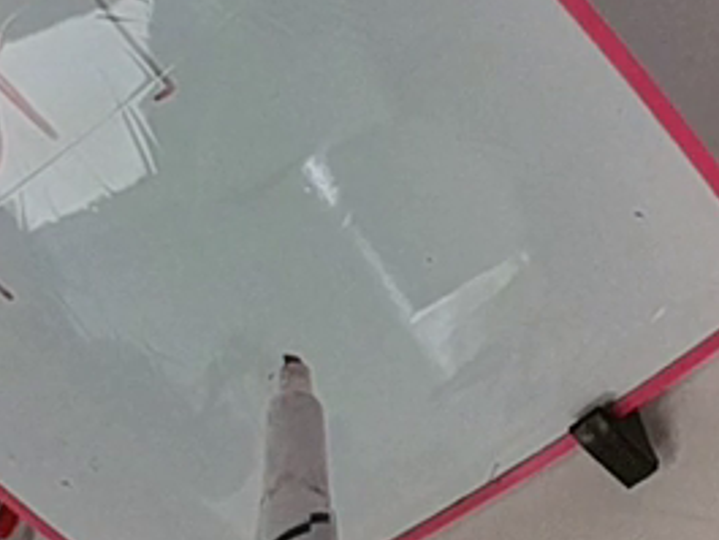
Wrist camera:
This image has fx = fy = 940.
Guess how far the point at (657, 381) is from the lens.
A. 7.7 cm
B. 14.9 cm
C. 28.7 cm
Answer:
C
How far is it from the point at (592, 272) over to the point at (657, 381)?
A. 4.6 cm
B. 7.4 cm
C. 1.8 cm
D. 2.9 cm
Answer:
A
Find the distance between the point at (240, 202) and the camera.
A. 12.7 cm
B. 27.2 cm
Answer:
B
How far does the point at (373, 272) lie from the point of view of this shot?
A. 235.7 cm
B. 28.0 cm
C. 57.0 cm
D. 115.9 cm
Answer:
B
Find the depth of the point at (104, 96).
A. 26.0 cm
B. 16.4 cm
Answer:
A
